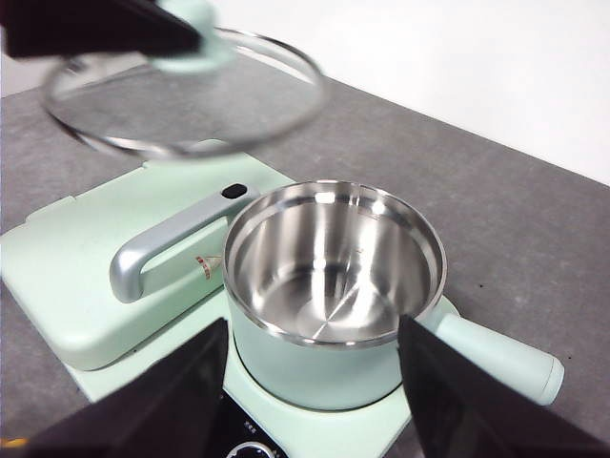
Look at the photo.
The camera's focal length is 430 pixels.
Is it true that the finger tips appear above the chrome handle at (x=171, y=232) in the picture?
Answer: no
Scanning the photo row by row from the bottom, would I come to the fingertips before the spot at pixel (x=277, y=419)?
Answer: no
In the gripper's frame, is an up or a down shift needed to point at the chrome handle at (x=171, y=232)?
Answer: down
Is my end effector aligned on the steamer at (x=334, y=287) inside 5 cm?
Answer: no
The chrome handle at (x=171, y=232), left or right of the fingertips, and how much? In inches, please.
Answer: left 4.3 in
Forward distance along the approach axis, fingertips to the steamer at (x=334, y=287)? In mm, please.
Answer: about 221 mm
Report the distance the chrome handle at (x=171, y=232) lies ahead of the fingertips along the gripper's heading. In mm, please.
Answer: about 206 mm
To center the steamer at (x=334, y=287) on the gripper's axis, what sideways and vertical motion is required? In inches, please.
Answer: right 0.7 in, down 4.3 in
